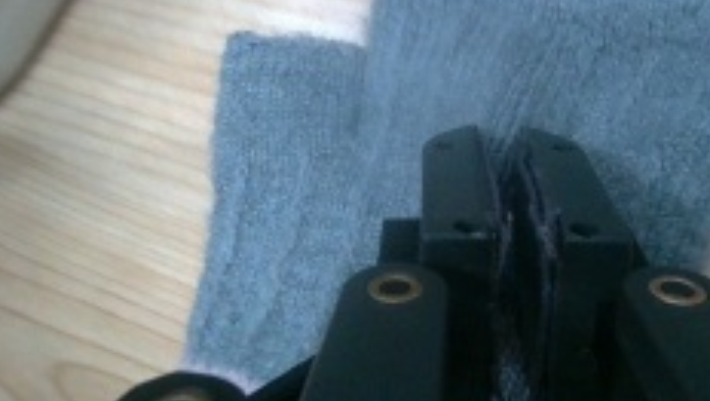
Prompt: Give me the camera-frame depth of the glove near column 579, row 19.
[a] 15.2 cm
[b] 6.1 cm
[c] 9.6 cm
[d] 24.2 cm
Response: c

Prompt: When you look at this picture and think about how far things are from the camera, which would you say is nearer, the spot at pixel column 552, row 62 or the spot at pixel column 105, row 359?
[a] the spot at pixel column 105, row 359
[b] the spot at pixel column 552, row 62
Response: b

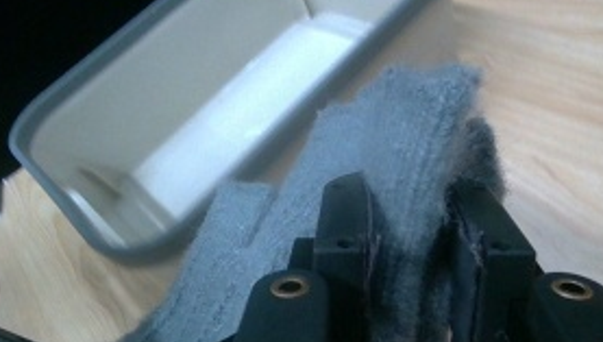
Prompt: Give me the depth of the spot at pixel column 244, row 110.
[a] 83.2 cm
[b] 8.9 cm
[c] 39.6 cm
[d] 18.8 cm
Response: c

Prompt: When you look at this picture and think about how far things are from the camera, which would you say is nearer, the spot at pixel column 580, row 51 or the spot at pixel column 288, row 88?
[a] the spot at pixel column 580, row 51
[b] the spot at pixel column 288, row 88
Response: a

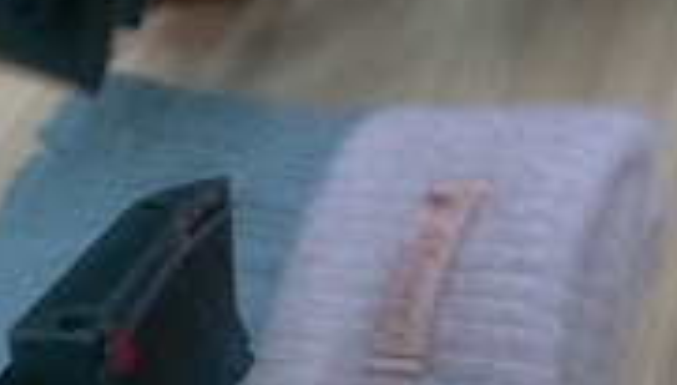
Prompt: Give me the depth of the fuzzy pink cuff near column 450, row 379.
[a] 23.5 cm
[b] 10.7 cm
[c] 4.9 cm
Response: b

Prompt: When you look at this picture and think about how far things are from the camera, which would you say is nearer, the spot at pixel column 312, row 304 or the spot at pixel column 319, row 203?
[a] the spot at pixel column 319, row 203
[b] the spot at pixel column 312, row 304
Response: b

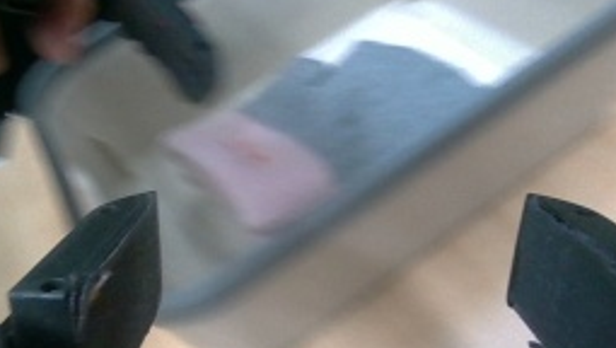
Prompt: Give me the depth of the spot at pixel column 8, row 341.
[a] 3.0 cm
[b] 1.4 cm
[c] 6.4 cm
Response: c

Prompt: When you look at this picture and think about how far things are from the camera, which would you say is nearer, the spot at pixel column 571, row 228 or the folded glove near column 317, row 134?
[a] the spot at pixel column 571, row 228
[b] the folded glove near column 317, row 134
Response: a

